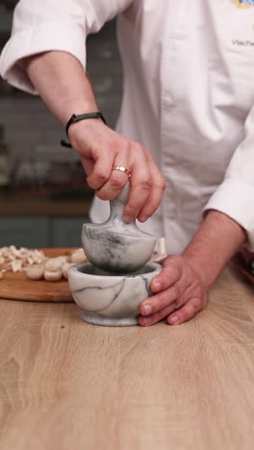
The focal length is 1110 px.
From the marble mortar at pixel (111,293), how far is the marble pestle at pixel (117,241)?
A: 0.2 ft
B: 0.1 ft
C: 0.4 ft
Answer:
A
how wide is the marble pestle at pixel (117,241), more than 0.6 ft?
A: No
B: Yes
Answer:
A
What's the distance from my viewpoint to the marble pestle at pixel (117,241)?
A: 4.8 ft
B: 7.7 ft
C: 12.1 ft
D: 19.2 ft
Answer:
A
